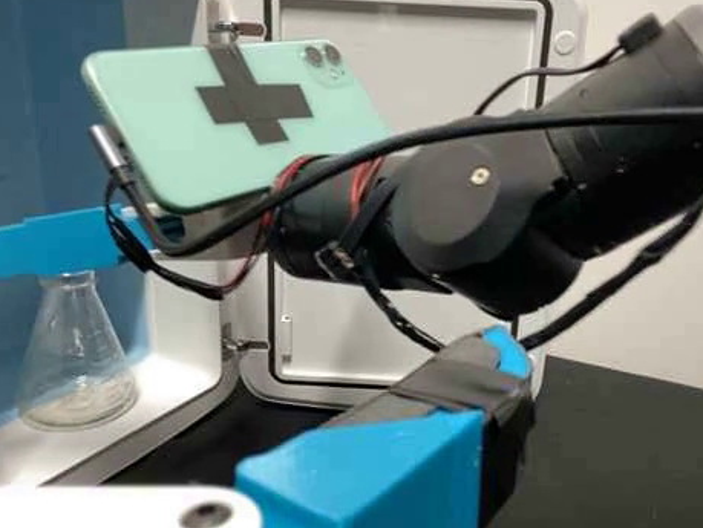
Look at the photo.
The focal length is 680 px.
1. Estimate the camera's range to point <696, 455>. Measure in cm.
Roughly 55 cm
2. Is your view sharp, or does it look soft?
It looks a little soft and low in resolution, but the main objects are still easy to make out.
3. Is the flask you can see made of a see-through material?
Yes, the flask is transparent.
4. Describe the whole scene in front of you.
A black robot arm with cables along it reaches across the view, with a mint-green phone mounted near its end. Behind it is a white chamber with its door open, and a clear conical flask stands at the left below a bright blue part. In the foreground are a blue piece wrapped with black tape and part of a white object, and a dark surface is visible at the right.
